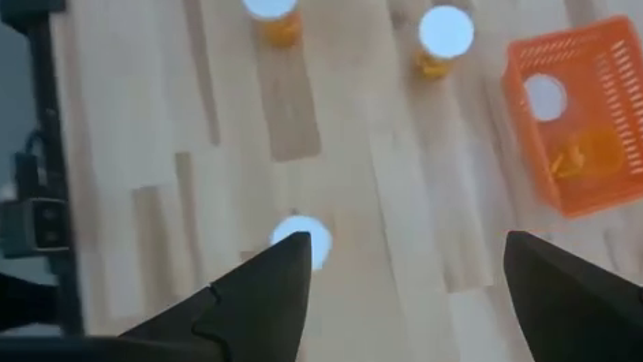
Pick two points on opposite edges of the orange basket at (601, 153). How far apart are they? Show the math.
Actual size ≈ 15.1 cm
Opposite edges: (564, 31), (615, 205)
Size in the image = √((615 - 564)² + (205 - 31)²) = 181 px
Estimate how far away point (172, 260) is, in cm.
39.3
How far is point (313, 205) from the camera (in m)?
0.40
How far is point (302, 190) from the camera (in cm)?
40.5
